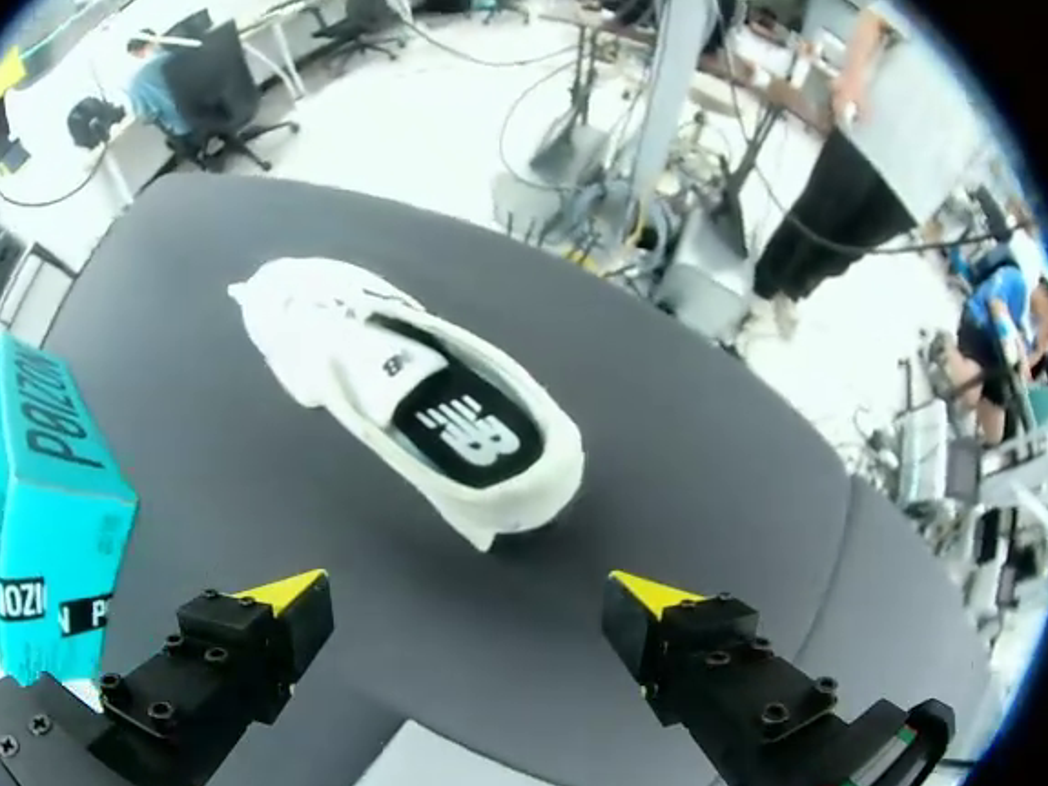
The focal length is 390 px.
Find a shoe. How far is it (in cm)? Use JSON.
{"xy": [374, 382], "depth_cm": 19.2}
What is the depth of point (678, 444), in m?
0.25
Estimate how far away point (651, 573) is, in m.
0.23
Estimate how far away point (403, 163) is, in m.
1.36
